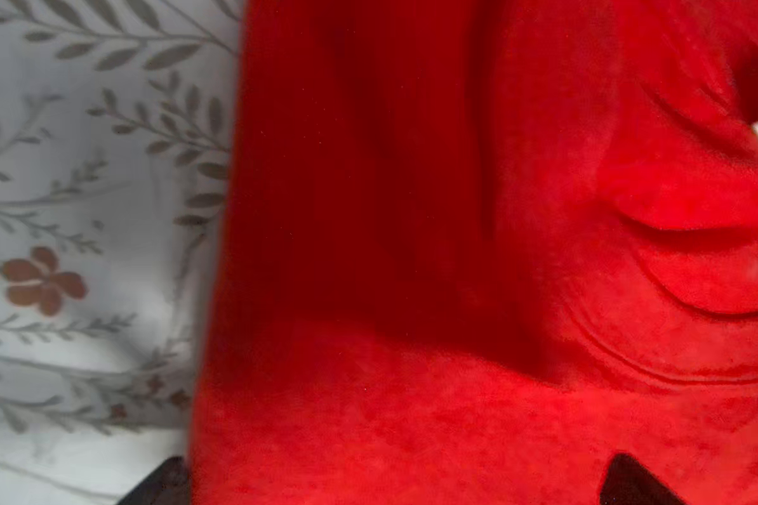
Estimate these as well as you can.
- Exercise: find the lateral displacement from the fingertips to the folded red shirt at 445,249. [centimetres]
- 1.3 cm to the right
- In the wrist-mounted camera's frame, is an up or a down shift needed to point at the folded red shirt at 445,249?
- up
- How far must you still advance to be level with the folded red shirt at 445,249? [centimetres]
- 2.6 cm
